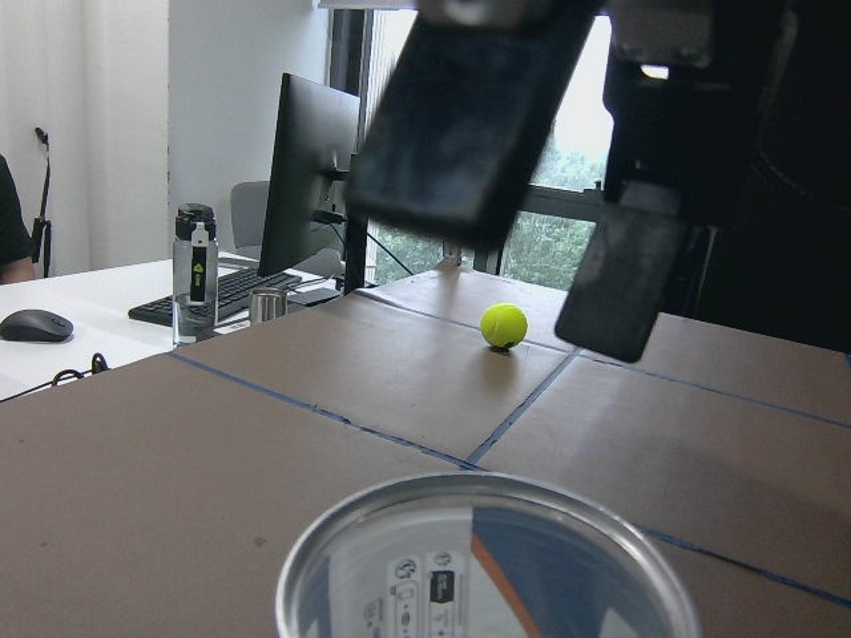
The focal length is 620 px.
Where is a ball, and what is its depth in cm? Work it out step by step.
Location: (503, 324)
Opposite edges: (480, 326), (527, 326)
Apparent span = 527 - 480 = 47 px
Physical span ≈ 6.6 cm
Distance from the camera = focal length · physical span / apparent span = 620 · 6.6 / 47 = 87.1 cm
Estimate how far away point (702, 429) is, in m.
0.72
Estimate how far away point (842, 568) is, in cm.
48.9
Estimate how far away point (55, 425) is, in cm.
55.5
